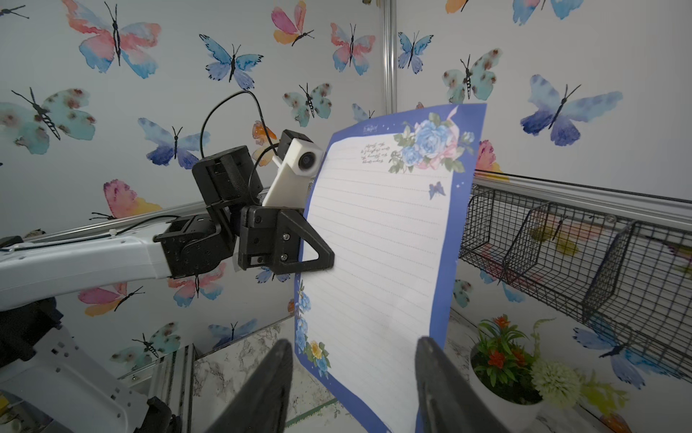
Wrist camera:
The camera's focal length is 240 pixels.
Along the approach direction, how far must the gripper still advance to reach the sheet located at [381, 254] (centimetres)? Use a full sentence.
Projected onto the approach axis, the distance from the fingertips to the sheet located at [381, 254] comes to 9.2 centimetres.
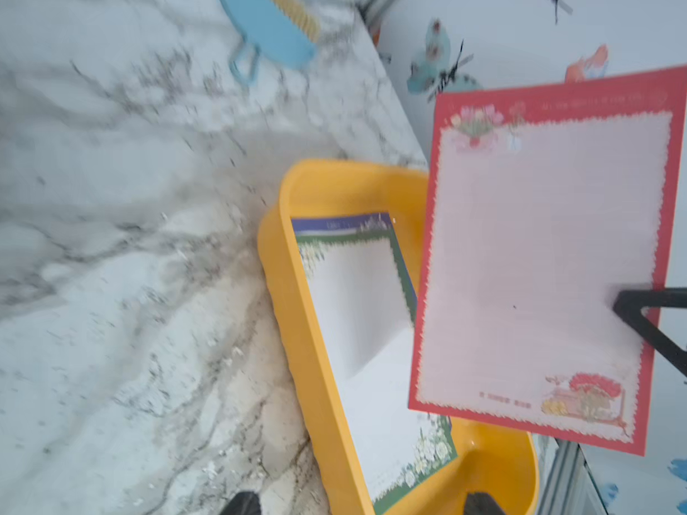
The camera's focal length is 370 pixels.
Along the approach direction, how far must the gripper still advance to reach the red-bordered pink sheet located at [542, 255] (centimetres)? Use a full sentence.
Projected onto the approach axis, the distance from the fingertips to the red-bordered pink sheet located at [542, 255] comes to 18.3 centimetres.
